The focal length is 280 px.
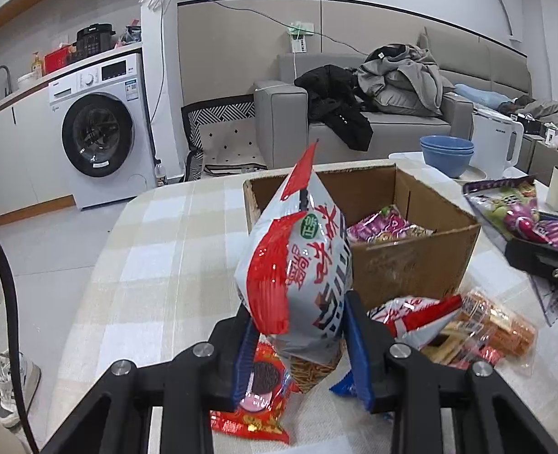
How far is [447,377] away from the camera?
0.201 feet

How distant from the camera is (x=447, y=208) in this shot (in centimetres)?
25.2

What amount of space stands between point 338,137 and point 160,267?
4.018 feet

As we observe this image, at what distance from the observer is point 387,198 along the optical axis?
14.09 inches

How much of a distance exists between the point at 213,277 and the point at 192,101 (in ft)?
6.218

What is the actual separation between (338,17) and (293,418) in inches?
92.77

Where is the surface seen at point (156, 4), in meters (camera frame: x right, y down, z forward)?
(-0.678, -1.156, 1.024)

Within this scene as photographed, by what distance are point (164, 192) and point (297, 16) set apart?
6.141 feet

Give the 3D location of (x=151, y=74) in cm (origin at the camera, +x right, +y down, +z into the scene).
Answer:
(-69.5, -80.3, 122.6)

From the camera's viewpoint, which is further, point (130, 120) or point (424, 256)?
point (130, 120)

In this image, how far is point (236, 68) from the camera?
1.793 m

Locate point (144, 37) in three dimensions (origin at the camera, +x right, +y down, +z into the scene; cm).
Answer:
(-73.9, -98.8, 110.4)

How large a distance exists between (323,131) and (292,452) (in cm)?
137.2

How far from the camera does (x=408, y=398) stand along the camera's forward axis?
0.053 metres

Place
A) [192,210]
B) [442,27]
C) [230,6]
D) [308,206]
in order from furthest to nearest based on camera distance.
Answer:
[442,27]
[230,6]
[192,210]
[308,206]

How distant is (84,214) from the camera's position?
148.5cm

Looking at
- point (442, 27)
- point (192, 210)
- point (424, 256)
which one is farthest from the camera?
point (442, 27)

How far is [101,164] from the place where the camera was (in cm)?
133.4

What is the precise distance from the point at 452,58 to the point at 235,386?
2932 millimetres

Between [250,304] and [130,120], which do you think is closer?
[250,304]

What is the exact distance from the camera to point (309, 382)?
12.8 centimetres

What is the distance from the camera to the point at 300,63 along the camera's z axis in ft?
5.592

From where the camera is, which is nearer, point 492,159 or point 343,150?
point 492,159
